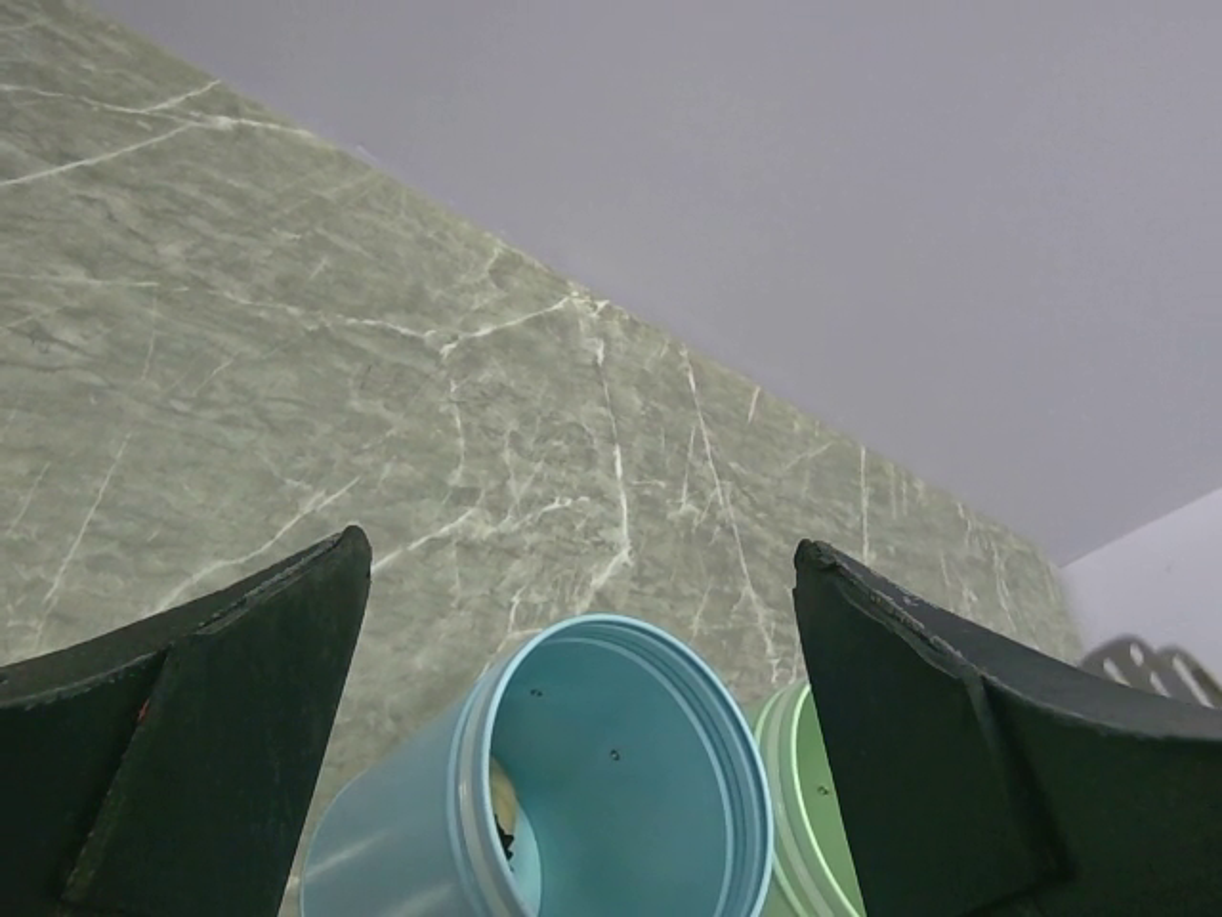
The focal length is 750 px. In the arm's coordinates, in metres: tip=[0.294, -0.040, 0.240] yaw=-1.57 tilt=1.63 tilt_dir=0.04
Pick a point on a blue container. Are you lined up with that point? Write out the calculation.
Blue container: pixel (621, 744)
Where the gripper would land if lowered straight down: (257, 842)
Error right in the image: about 0.103 m
Error up in the image: about 0.031 m
Image right, in the arm's axes = (cos(yaw), sin(yaw)) = (cos(-1.57), sin(-1.57)) = (0.001, -1.000)
Image up, in the arm's axes = (-sin(yaw), cos(yaw)) = (1.000, 0.001)
Move = error right * image right + error up * image up = 0.103 * (0.001, -1.000) + 0.031 * (1.000, 0.001) = (0.031, -0.103) m
Target = tip + move = (0.294, -0.040) + (0.031, -0.103) = (0.325, -0.143) m
Length of the move = sqrt(0.031^2 + (-0.103)^2) = 0.108 m
Lined up (within 0.02 m)? 0.108 >= 0.02, so no
